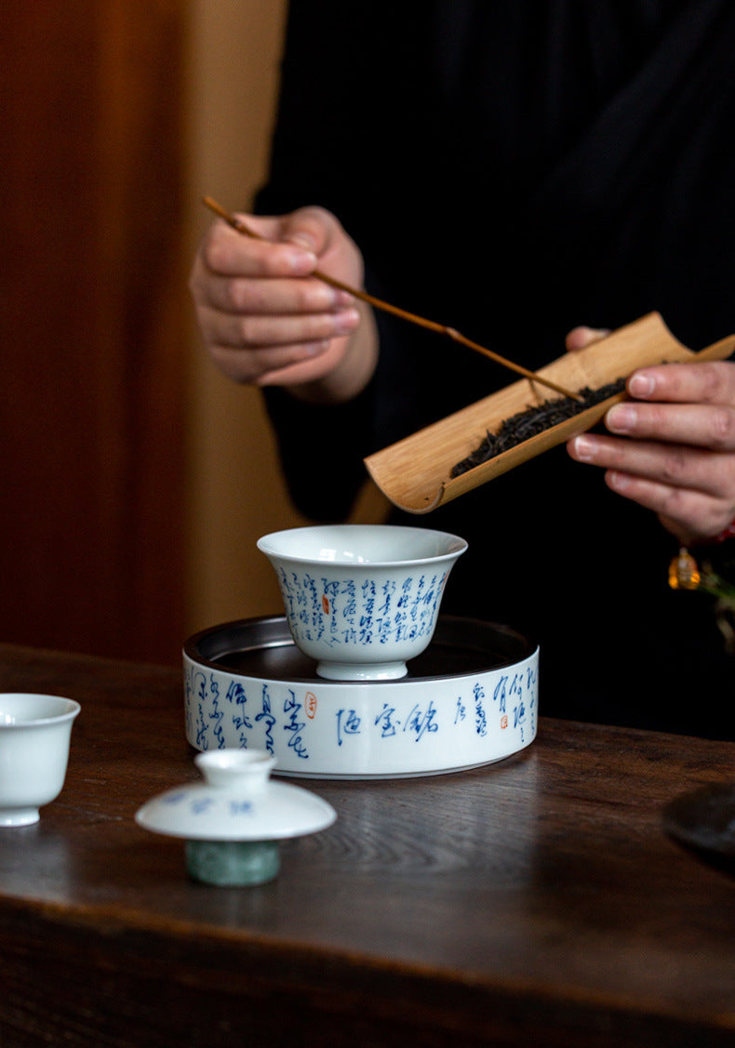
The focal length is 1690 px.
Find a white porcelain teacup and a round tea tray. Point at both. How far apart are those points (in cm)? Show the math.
White porcelain teacup: at (361, 593), depth ≈ 73.0 cm
Round tea tray: at (363, 717), depth ≈ 70.8 cm
Offset across the image ≈ 5.1 cm
Depth offset = 73.0 − 70.8 = 2.2 cm
Distance = √(offset across the image² + depth offset²) = √(5.1² + 2.2²) = 5.6 cm
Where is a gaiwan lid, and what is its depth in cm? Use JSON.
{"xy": [236, 802], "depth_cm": 60.0}
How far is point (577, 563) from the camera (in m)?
1.031
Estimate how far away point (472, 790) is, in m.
0.716
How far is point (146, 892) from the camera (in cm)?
60.6
